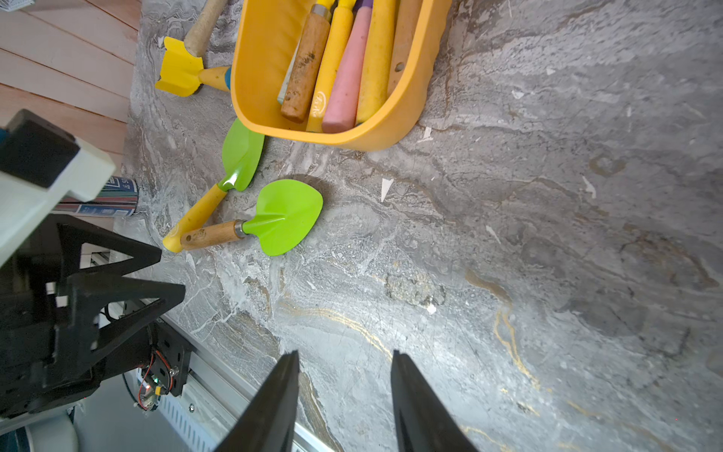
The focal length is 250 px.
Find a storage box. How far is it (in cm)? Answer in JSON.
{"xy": [272, 19], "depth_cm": 22.8}
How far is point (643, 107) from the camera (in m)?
0.138
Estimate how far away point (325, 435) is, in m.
0.233
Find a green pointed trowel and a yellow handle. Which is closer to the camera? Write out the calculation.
Green pointed trowel: pixel (290, 203), depth ≈ 25.6 cm
Yellow handle: pixel (197, 215), depth ≈ 31.2 cm
Depths: 25.6 < 31.2
Closer to the camera: green pointed trowel
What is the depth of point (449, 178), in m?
0.187
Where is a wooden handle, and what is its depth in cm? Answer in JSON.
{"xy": [197, 40], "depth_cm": 30.3}
